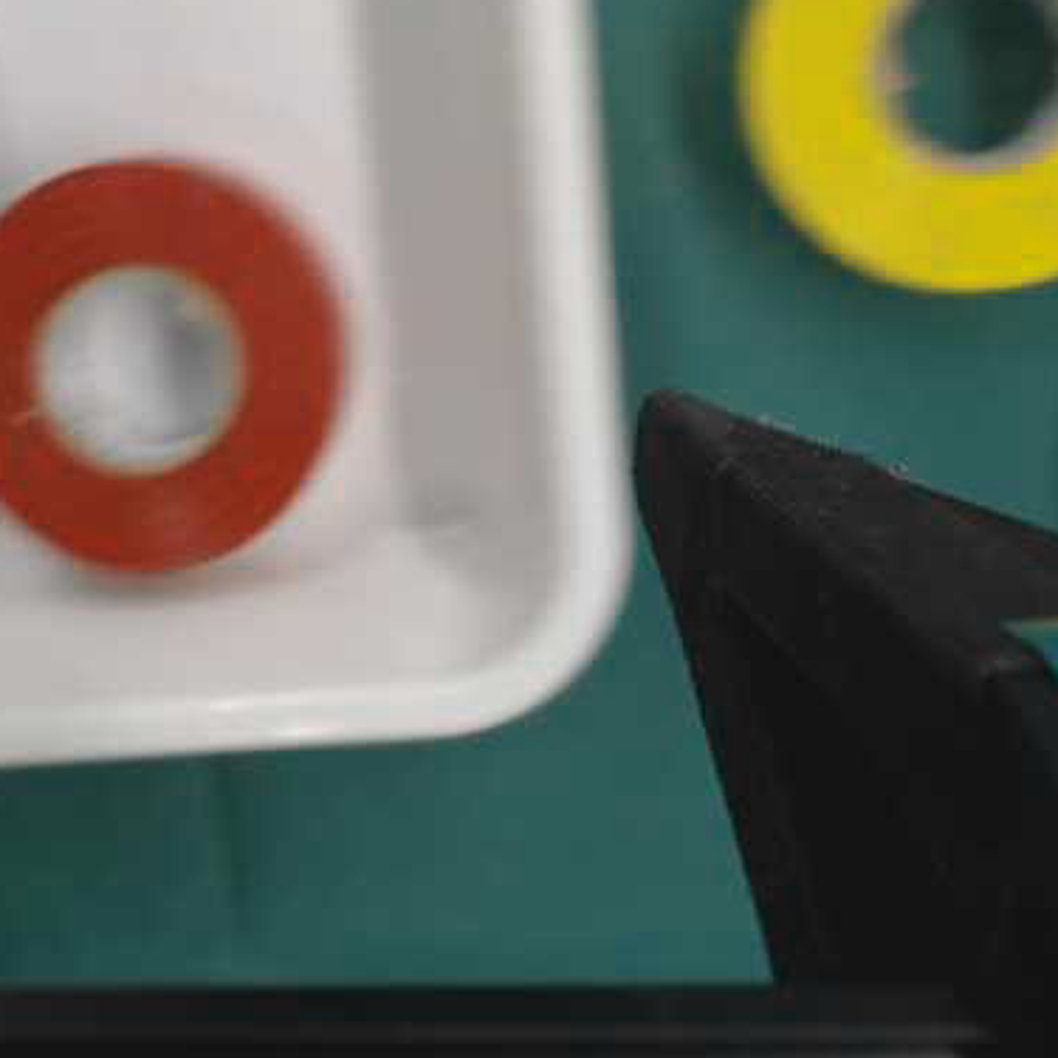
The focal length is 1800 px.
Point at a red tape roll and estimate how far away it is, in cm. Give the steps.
Location: (190, 221)
Endpoints: (67, 176), (232, 548)
Size in the image = √((232 - 67)² + (548 - 176)²) = 407 px
Real size ≈ 7.1 cm
Distance from the camera = focal length × real size / size in the image = 1800 × 7.1 / 407 = 31.4 cm
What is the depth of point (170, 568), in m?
0.32
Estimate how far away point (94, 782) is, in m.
0.35
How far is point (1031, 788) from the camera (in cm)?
8.9
